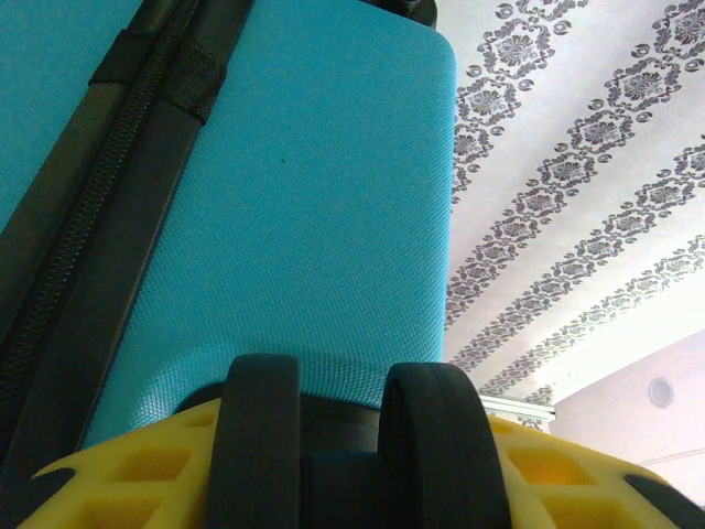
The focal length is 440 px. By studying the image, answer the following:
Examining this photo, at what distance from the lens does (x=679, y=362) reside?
1.682 meters

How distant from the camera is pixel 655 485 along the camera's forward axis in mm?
62

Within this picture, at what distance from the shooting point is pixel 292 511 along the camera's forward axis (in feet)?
0.187

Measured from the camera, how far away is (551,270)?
0.692 meters

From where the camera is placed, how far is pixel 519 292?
75.4 cm

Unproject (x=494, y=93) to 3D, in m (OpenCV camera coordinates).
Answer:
(0.154, -0.181, 0.446)

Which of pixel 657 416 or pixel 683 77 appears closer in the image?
pixel 683 77

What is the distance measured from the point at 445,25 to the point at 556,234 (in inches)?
13.95

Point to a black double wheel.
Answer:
(410, 11)

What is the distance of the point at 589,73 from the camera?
0.418m

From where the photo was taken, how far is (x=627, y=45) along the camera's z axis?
0.392m

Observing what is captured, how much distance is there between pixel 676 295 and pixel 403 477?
85.5 cm

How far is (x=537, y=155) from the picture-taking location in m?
0.508

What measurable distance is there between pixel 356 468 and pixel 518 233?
2.027ft

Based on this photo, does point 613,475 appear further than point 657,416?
No

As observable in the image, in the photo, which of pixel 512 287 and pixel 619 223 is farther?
pixel 512 287

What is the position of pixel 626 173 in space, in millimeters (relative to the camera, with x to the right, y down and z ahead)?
(338, -114, 516)

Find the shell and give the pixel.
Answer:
[297,198]
